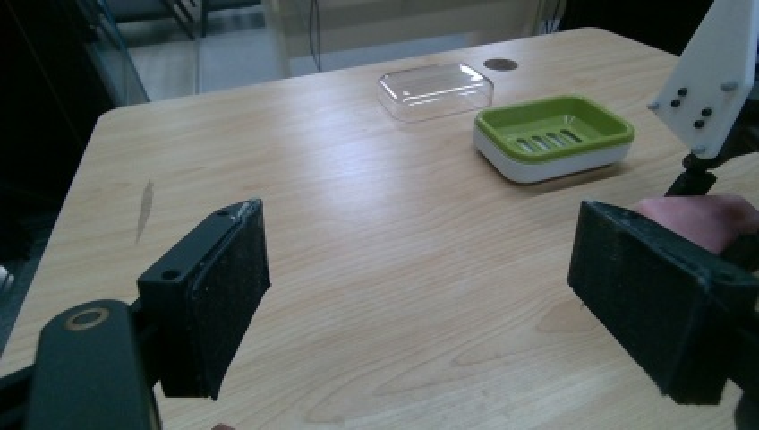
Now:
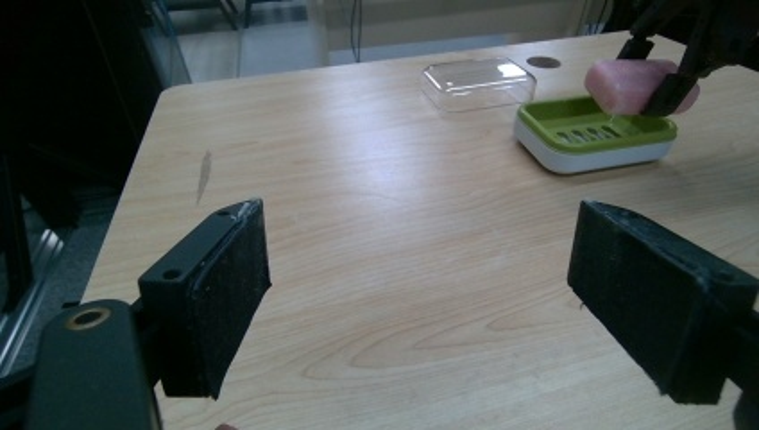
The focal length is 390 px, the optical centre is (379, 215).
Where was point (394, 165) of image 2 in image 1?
[351, 185]
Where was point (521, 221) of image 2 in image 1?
[485, 238]
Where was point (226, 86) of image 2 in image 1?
[171, 107]
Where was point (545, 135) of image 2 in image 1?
[503, 143]
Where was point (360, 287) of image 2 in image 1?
[316, 327]
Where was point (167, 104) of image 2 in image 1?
[106, 130]
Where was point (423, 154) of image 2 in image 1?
[381, 171]
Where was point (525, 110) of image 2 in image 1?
[482, 117]
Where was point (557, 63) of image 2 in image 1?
[514, 65]
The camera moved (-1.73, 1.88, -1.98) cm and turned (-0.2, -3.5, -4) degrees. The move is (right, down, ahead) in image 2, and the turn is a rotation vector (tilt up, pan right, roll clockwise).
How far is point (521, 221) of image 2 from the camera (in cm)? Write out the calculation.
Same point in image 1: (485, 238)
Lens distortion: small
Corrected for the turn = (485, 238) rotated by (0.2, 3.5, 4) degrees = (509, 245)
Parallax in y = 245 − 221 = 24 px
Pixels from centre = 245 − 215 = 30 px
Depth = (focal length × move down − pixels from centre × move ahead) ÷ parallax = (390 × 1.88 − 30 × (-1.98)) ÷ 24 = (733.2 − (-59.4)) ÷ 24 = 792.6 ÷ 24 = 33.0 cm
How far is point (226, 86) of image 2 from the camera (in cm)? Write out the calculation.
Same point in image 1: (171, 107)
Lens distortion: small
Corrected for the turn = (171, 107) rotated by (0.2, 3.5, 4) degrees = (208, 96)
Parallax in x = 208 − 226 = -18 px
Pixels from centre = 208 − 379 = -171 px
Depth = (focal length × move right − pixels from centre × move ahead) ÷ parallax = (390 × (-1.73) − (-171) × (-1.98)) ÷ (-18) = (-674.7 − 338.58) ÷ (-18) = -1013.28 ÷ (-18) = 56.3 cm
